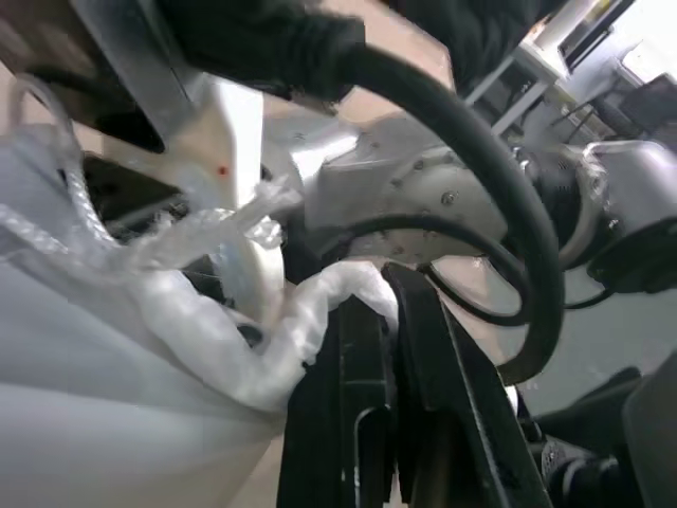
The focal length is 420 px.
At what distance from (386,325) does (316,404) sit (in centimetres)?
1.9

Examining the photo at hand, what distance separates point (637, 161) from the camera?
0.617 ft

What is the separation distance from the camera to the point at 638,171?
18.6cm

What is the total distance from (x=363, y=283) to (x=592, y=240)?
0.534 feet

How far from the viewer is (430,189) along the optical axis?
0.549 ft

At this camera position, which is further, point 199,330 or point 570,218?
point 570,218

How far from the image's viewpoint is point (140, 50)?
0.221 feet

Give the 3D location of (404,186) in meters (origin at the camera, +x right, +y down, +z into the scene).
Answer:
(0.027, -0.028, 0.170)

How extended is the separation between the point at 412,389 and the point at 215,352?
0.034 m

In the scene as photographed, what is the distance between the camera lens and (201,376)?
7.3 cm

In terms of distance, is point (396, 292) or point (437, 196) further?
point (437, 196)

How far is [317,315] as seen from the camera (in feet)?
0.235

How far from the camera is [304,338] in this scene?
0.227ft

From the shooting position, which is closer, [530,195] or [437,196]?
[530,195]

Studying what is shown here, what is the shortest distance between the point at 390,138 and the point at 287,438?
0.145 metres

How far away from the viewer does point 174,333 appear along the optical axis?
0.237 ft

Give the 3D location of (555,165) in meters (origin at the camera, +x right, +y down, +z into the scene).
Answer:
(0.102, -0.042, 0.196)

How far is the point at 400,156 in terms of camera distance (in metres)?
0.171

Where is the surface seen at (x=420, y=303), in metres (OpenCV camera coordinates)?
(0.015, 0.008, 0.075)
